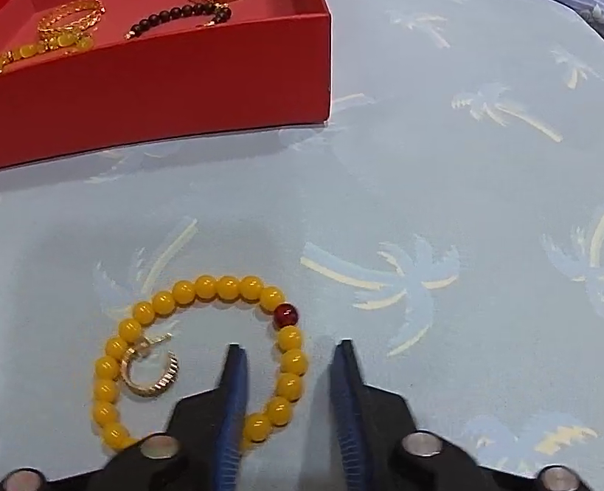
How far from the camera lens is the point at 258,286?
14.1 centimetres

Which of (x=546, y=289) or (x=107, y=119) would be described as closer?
(x=546, y=289)

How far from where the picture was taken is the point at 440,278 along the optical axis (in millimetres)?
144

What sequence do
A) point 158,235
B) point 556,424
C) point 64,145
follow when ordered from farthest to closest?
point 64,145
point 158,235
point 556,424

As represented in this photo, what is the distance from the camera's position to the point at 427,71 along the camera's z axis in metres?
0.221

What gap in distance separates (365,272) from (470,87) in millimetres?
129

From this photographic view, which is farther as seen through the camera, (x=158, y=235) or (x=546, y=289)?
(x=158, y=235)

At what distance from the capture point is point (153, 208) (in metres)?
0.167

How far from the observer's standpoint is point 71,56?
0.488 ft

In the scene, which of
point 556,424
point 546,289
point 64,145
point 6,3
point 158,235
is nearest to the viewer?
point 556,424

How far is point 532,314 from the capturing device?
13.3cm

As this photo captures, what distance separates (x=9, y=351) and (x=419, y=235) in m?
0.148

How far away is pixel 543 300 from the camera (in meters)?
0.136

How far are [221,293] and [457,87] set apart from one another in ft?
0.517

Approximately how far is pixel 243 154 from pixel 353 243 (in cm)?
6.2

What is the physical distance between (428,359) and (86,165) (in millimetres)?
160

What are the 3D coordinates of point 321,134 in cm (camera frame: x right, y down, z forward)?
(0.8, -4.7, 19.0)

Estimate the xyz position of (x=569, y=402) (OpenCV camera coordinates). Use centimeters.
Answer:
(8.1, 4.7, 11.4)

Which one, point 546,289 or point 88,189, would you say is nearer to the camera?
point 546,289

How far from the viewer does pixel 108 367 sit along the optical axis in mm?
125

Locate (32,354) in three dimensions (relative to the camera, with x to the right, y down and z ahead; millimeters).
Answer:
(-90, 36, 130)

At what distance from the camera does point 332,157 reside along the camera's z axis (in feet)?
0.591

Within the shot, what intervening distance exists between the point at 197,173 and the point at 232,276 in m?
0.053
